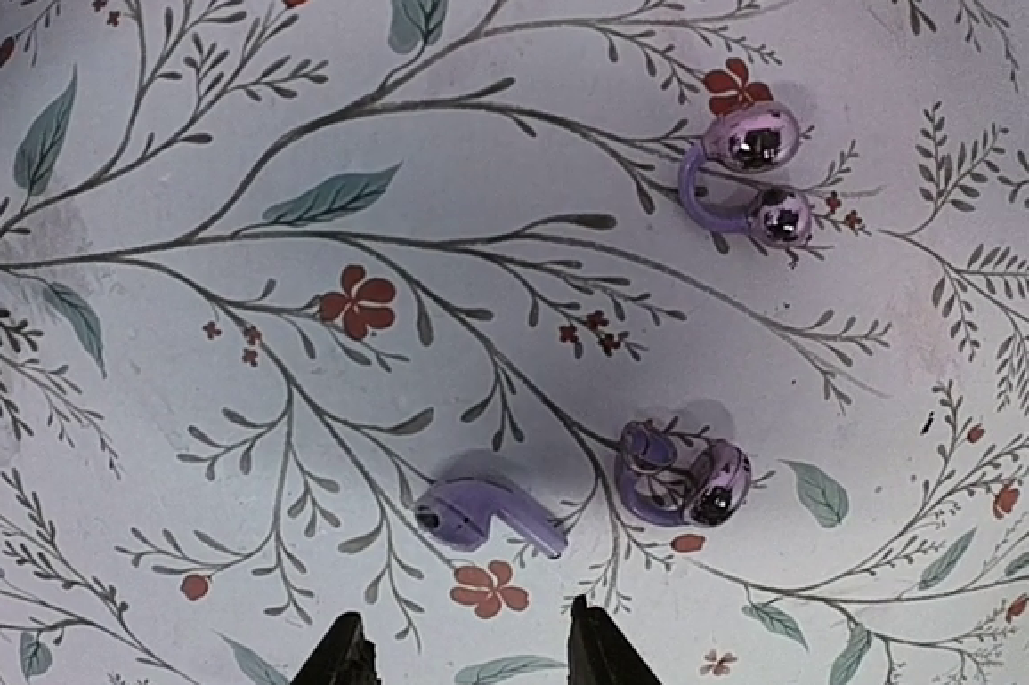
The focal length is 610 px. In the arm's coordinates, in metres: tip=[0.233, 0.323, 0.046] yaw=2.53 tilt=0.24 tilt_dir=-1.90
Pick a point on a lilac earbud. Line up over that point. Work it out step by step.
Lilac earbud: pixel (666, 495)
Where the gripper would land: (477, 554)
Error right in the picture ≈ 0.041 m
Error up in the picture ≈ 0.008 m
Picture right, in the arm's axes = (cos(yaw), sin(yaw)) = (cos(2.53), sin(2.53)) = (-0.819, 0.574)
Picture up, in the arm's axes = (-sin(yaw), cos(yaw)) = (-0.574, -0.819)
Move = error right · picture right + error up · picture up = 0.041 · (-0.819, 0.574) + 0.008 · (-0.574, -0.819) = (-0.038, 0.017) m
New position = tip + move = (0.233, 0.323) + (-0.038, 0.017) = (0.195, 0.340) m
Distance to move = √((-0.038)² + 0.017²) = 0.042 m
Lined up before the move (within 0.02 m)? 0.042 ≥ 0.02, so no
